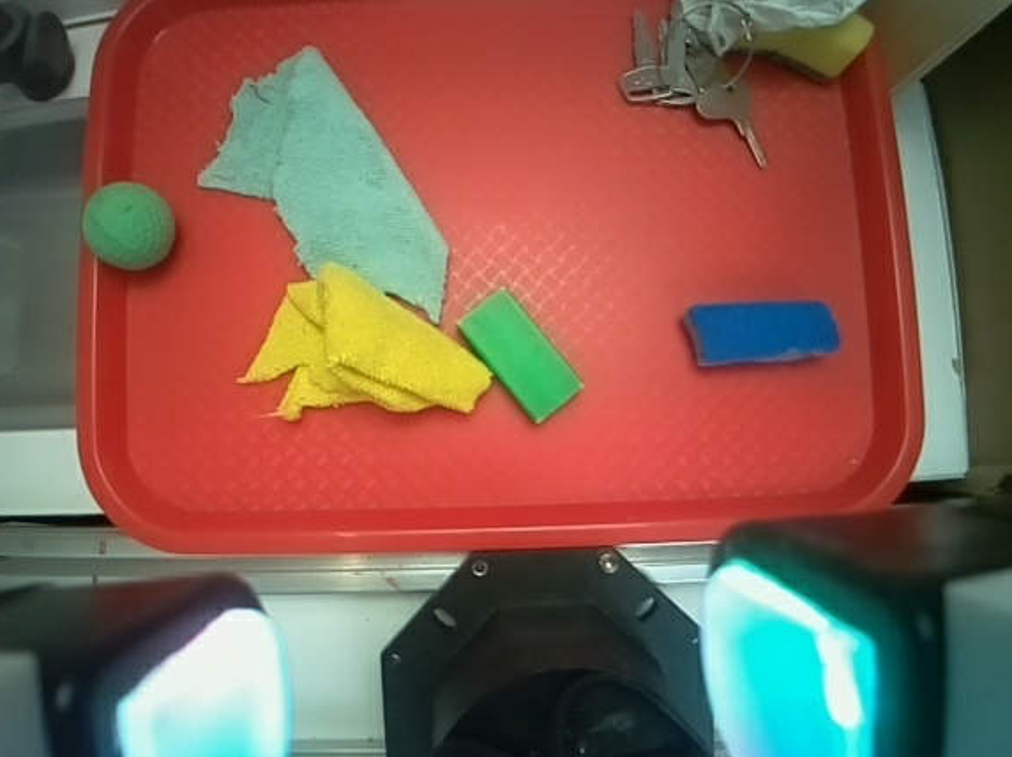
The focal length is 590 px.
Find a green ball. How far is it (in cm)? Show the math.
Position in the image: (129, 224)
Endpoints: (82, 226), (175, 226)
Span in pixels = 175 - 82 = 93 px
Actual span: about 3.8 cm
Depth = focal length * actual span / span in pixels = 590 * 3.8 / 93 = 24.1 cm
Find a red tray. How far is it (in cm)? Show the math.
Position in the image: (493, 500)
Endpoints: (82, 263), (908, 263)
Span in pixels = 908 - 82 = 826 px
Actual span: about 40.1 cm
Depth = focal length * actual span / span in pixels = 590 * 40.1 / 826 = 28.6 cm
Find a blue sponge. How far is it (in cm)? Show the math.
Position in the image: (762, 332)
Endpoints: (761, 302), (764, 362)
Span in pixels = sqrt((764 - 761)^2 + (362 - 302)^2) = 60 px
Actual span: about 2.9 cm
Depth = focal length * actual span / span in pixels = 590 * 2.9 / 60 = 28.5 cm
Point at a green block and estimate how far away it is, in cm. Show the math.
Position in the image: (520, 352)
Endpoints: (479, 305), (562, 406)
Span in pixels = sqrt((562 - 479)^2 + (406 - 305)^2) = 131 px
Actual span: about 6.0 cm
Depth = focal length * actual span / span in pixels = 590 * 6.0 / 131 = 27.0 cm
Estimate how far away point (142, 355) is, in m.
0.28
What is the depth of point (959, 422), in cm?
29.1
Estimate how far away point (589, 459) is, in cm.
28.0
